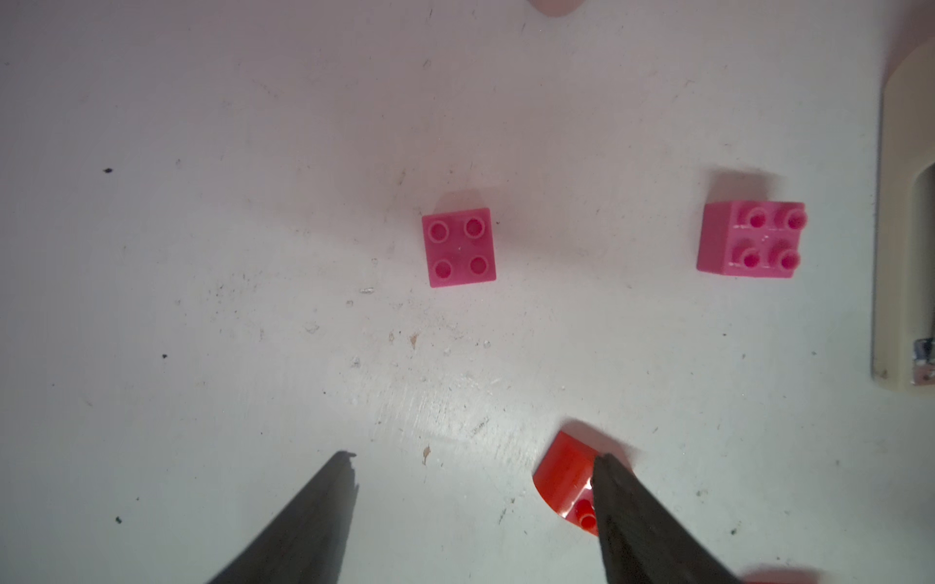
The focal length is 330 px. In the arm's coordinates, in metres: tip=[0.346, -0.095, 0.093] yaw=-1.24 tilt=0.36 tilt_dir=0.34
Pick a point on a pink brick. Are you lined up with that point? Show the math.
Pink brick: pixel (458, 248)
Spot straight below the gripper: (468, 369)
Error right in the image ~ -0.004 m
Error up in the image ~ 0.062 m
Image right, in the arm's axes = (cos(yaw), sin(yaw)) = (cos(-1.24), sin(-1.24)) = (0.325, -0.946)
Image up, in the arm's axes = (-sin(yaw), cos(yaw)) = (0.946, 0.325)
Move = error right * image right + error up * image up = -0.004 * (0.325, -0.946) + 0.062 * (0.946, 0.325) = (0.057, 0.024) m
Target = tip + move = (0.346, -0.095) + (0.057, 0.024) = (0.403, -0.071) m
Length of the move = sqrt(0.057**2 + 0.024**2) = 0.062 m
Lined up (within 0.02 m)? 0.062 >= 0.02, so no
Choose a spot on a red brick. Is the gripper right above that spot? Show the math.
Red brick: pixel (563, 478)
Spot straight below the gripper: (468, 369)
Error right in the image ~ 0.049 m
Error up in the image ~ -0.051 m
Image right, in the arm's axes = (cos(yaw), sin(yaw)) = (cos(-1.24), sin(-1.24)) = (0.325, -0.946)
Image up, in the arm's axes = (-sin(yaw), cos(yaw)) = (0.946, 0.325)
Move = error right * image right + error up * image up = 0.049 * (0.325, -0.946) + (-0.051) * (0.946, 0.325) = (-0.032, -0.063) m
Target = tip + move = (0.346, -0.095) + (-0.032, -0.063) = (0.314, -0.158) m
Length of the move = sqrt((-0.032)**2 + (-0.063)**2) = 0.071 m
Lined up (within 0.02 m)? 0.071 >= 0.02, so no
